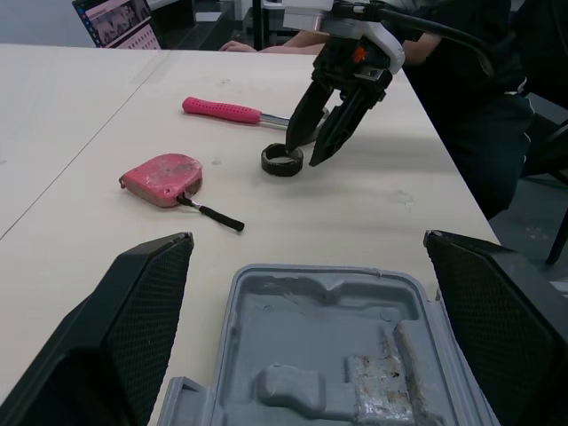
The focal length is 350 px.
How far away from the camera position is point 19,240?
0.934 feet

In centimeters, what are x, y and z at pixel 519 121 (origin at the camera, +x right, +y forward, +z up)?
(56.8, 82.0, 22.0)

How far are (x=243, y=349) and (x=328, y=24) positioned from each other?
23.1cm

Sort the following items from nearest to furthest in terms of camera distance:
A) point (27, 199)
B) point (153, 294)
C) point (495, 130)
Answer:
point (153, 294), point (27, 199), point (495, 130)

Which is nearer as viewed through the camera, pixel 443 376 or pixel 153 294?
pixel 153 294

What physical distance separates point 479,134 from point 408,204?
2.130 ft

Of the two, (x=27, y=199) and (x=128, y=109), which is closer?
(x=27, y=199)

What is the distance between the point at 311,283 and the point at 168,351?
14.9 centimetres

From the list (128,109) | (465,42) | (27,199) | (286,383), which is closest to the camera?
(286,383)

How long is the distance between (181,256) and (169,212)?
0.23 metres

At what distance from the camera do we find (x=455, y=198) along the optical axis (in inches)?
12.90

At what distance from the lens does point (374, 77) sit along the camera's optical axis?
268 mm

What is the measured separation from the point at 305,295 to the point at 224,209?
12.3 cm

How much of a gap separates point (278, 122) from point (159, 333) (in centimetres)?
36.9

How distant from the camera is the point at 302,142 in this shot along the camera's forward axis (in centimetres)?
34.6

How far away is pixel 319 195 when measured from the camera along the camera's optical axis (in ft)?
1.08

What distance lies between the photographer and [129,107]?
1.529ft

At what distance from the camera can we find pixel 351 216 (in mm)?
306

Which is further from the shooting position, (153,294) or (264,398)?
(264,398)

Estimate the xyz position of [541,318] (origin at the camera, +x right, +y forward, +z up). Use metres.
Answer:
(0.045, 0.059, -0.018)

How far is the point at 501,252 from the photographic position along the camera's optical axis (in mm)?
73

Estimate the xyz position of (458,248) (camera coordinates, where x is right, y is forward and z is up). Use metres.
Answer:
(0.044, 0.085, -0.009)

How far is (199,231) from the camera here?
295 millimetres
